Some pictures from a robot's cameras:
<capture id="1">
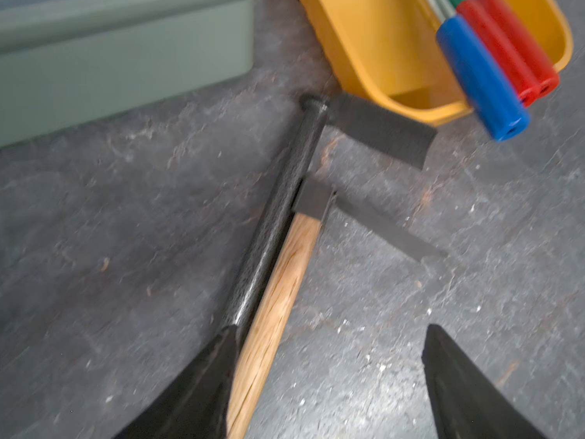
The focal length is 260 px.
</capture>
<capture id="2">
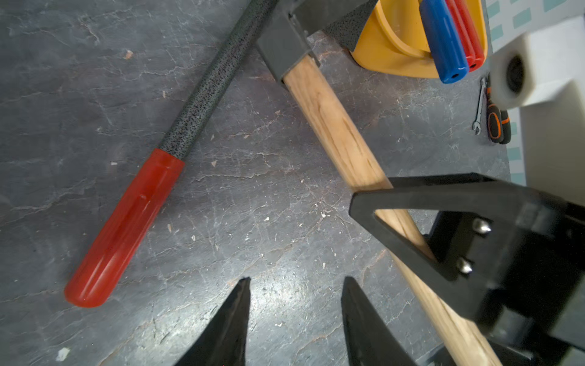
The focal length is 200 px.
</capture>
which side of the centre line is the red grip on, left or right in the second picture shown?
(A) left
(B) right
A
